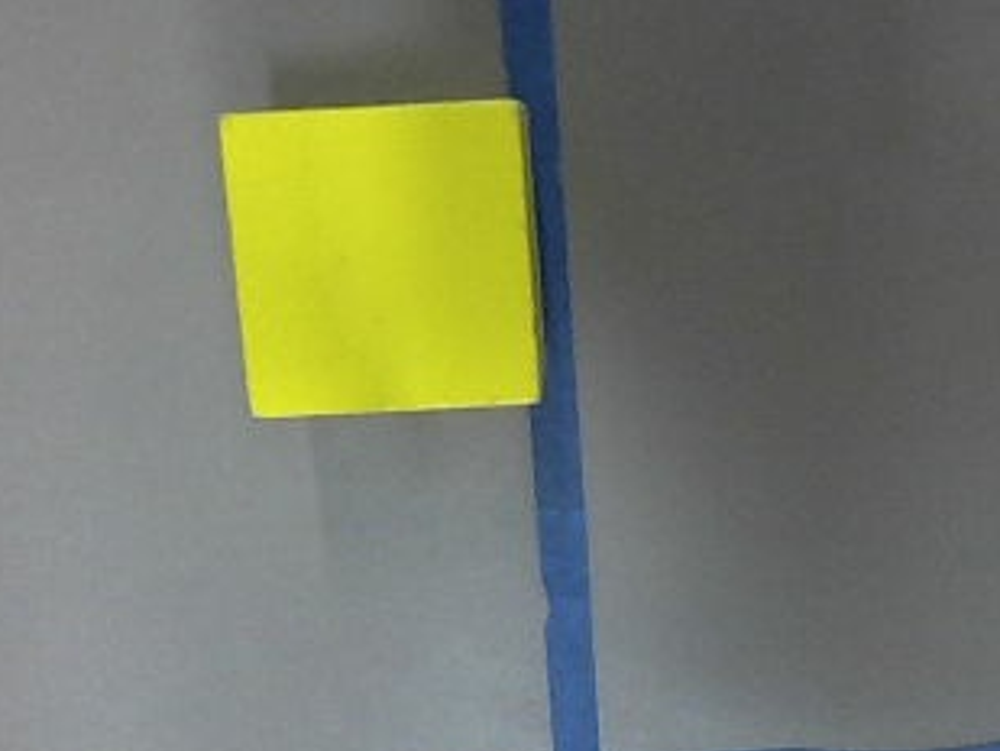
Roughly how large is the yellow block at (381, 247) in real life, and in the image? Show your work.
Physical span ≈ 5.0 cm
Edges: (374, 109), (390, 410)
Span in pixels = √((390 - 374)² + (410 - 109)²) = 301 px
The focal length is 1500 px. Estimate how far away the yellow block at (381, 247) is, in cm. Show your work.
Distance from the camera = focal length × physical span / span in pixels = 1500 × 5.0 / 301 = 24.9 cm
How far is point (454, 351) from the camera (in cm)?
25.3
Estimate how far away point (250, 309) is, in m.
0.25
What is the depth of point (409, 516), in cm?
31.0
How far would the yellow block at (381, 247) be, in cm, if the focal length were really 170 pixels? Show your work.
Distance from the camera = focal length × physical span / span in pixels = 170 × 5.0 / 301 = 2.8 cm
